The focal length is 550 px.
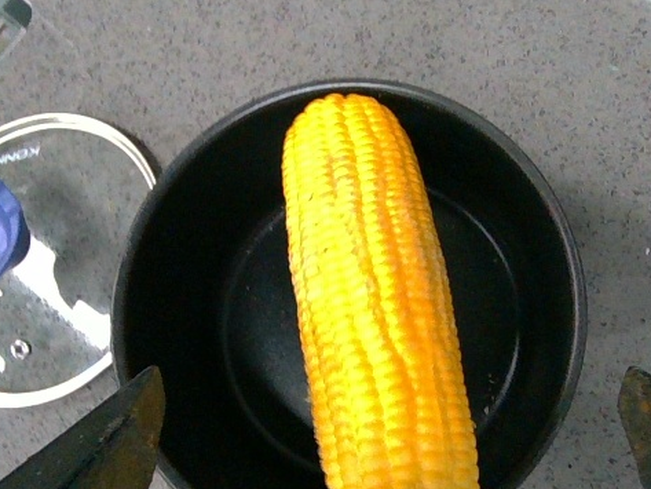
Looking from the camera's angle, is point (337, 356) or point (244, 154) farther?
point (244, 154)

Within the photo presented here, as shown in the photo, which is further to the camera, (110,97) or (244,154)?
(110,97)

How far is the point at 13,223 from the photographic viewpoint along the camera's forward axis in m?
0.265

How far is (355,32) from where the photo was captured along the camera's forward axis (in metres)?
0.311

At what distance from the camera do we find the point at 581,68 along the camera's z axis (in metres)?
0.278

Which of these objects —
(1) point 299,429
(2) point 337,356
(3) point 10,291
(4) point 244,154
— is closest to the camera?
(2) point 337,356

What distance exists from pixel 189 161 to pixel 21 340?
6.23 inches

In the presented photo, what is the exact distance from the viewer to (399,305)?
15.6 cm

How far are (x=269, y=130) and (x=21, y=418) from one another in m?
0.214

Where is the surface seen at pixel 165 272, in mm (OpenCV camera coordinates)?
(-68, 12, 234)

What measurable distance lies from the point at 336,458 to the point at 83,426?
8.6 centimetres

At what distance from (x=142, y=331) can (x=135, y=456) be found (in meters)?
0.137

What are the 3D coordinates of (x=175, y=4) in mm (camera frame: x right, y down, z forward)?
(-93, -149, 344)

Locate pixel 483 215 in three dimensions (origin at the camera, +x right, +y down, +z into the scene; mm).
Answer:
(73, -13, 253)

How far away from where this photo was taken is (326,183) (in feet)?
0.570

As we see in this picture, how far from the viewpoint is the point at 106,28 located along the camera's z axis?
1.154 feet

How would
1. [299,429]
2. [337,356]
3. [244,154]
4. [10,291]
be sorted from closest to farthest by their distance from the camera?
[337,356]
[244,154]
[299,429]
[10,291]

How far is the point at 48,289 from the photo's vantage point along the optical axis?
312mm

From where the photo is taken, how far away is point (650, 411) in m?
0.089

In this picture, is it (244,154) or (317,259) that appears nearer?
(317,259)

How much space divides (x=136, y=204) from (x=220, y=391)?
120 mm

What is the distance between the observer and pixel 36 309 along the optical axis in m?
0.311

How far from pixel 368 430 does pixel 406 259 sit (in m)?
0.050
